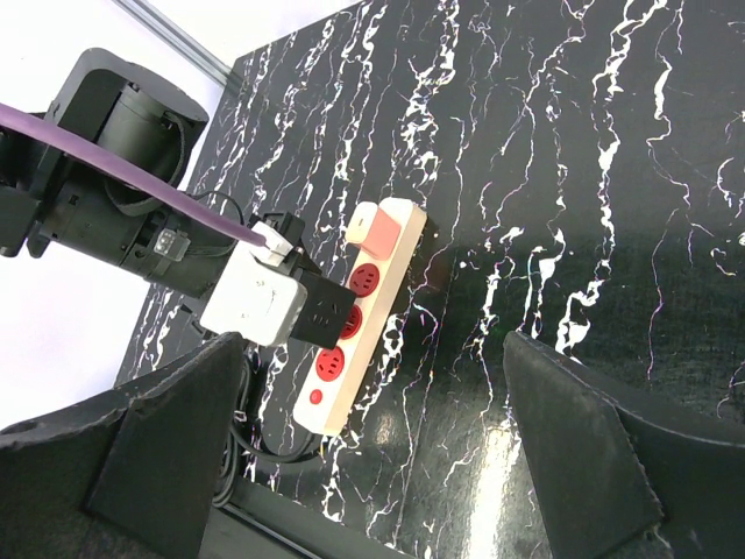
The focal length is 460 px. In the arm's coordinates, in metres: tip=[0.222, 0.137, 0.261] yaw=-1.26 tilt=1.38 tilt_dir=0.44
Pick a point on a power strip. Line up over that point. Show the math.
Power strip: pixel (387, 230)
Where the gripper would land: (575, 435)
Offset right in the image ≈ -0.124 m
Offset up in the image ≈ 0.197 m
Image right, in the arm's axes = (cos(yaw), sin(yaw)) = (cos(-1.26), sin(-1.26)) = (0.306, -0.952)
Image up, in the arm's axes = (-sin(yaw), cos(yaw)) = (0.952, 0.306)
Move = offset right · image right + offset up · image up = -0.124 · (0.306, -0.952) + 0.197 · (0.952, 0.306) = (0.150, 0.178) m
Goal = tip + move = (0.222, 0.137) + (0.150, 0.178) = (0.372, 0.315) m
Length of the move = √(0.150² + 0.178²) = 0.233 m
Lined up before the move (within 0.02 m)? 0.233 ≥ 0.02, so no
